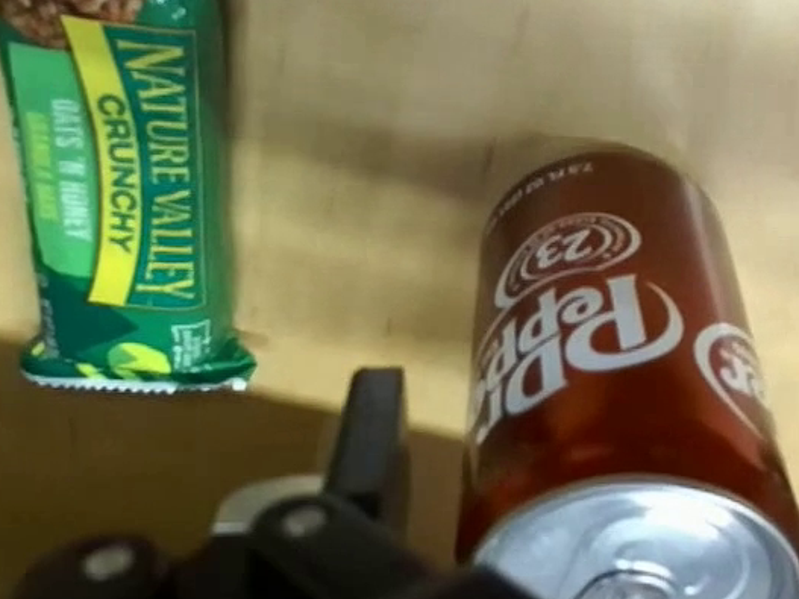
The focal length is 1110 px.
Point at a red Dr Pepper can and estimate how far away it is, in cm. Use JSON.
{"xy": [625, 504], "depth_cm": 15.7}
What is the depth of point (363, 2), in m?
0.228
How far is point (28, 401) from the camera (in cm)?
29.2
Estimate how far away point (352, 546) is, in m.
0.108
